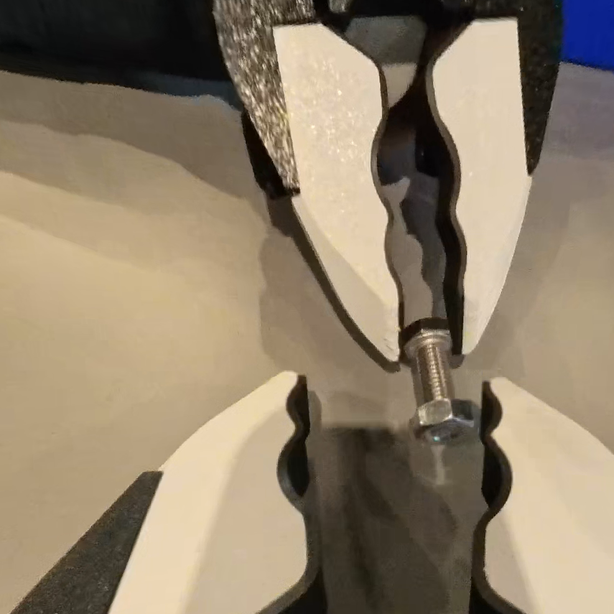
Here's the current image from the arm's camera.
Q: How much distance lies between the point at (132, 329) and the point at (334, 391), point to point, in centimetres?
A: 6.7 cm
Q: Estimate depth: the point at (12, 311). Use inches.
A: 6.9 in
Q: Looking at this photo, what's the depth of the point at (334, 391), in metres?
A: 0.168 m
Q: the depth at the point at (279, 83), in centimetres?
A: 15.1 cm
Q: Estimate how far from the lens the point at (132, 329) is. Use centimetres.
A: 17.6 cm
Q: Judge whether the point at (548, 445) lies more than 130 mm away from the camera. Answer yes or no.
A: No
